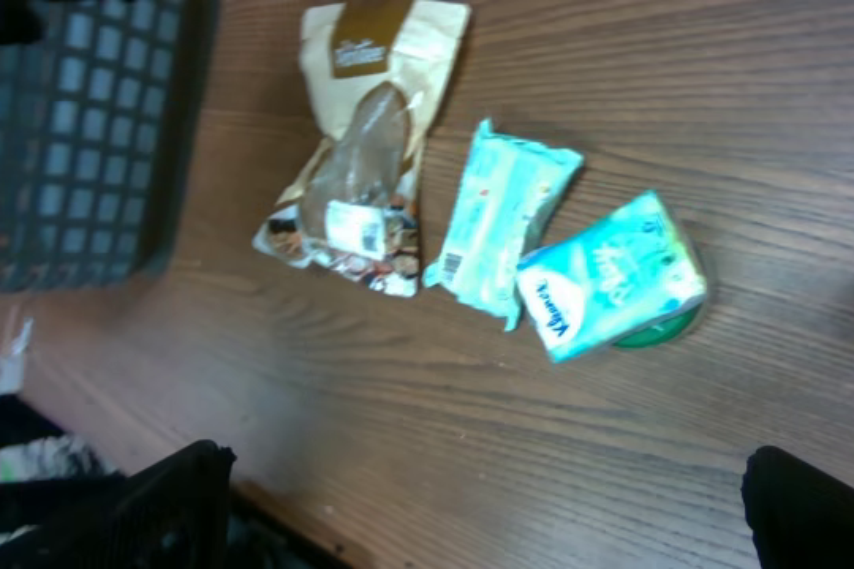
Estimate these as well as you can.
- Along the gripper's pointing direction, would the teal packet near <516, 174> lie beyond a 40cm advance?
- No.
- Q: lateral offset of the teal packet near <516, 174> from the end effector's fingertips. Use cm. No need to be exact. Tell me briefly.
- Should be 1cm right.
- sideways and vertical correction to aim the gripper at the Pantree pouch near <380, 45>? Use cm. No need to be exact. Tell me briefly.
- Jog 9cm left and 7cm up.
- tcp to the Pantree pouch near <380, 45> along the approach axis, how far
Use cm. No need to be exact. Tell me briefly.
- The Pantree pouch near <380, 45> is 34cm ahead.
